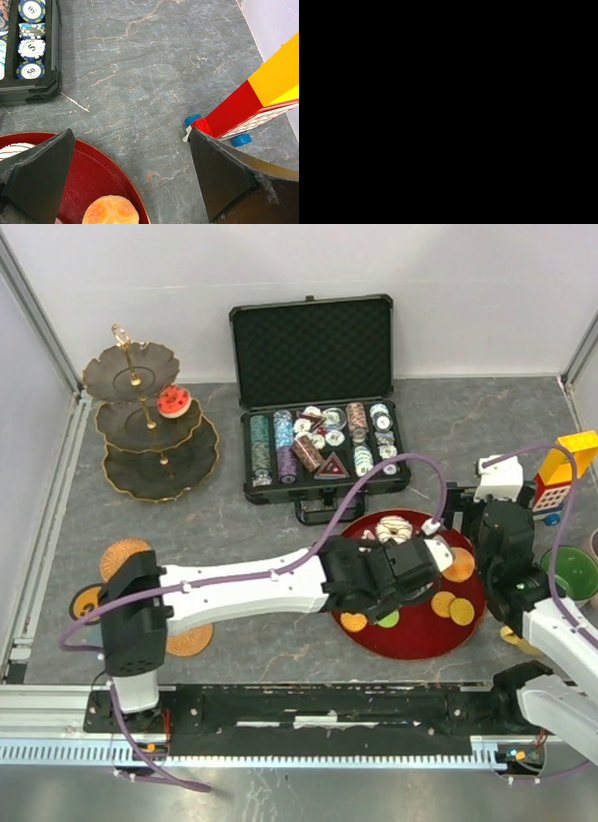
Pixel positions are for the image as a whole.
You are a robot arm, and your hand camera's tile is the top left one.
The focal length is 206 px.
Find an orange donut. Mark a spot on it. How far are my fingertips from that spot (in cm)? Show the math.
Where the fingertips would meet: at (131, 133), depth ~ 15.0 cm
Orange donut: at (111, 211), depth ~ 22.9 cm
Forward = object depth - fingertip depth = 22.9 - 15.0 = 7.9 cm
Right of the fingertips ~ -2.3 cm
Down from the fingertips ~ 9.6 cm
Total distance = sqrt(forward**2 + right**2 + down**2) = sqrt(7.9**2 + (-2.3)**2 + 9.6**2) = 12.6 cm
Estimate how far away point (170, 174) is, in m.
0.295
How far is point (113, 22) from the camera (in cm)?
41.0
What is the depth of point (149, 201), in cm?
27.6
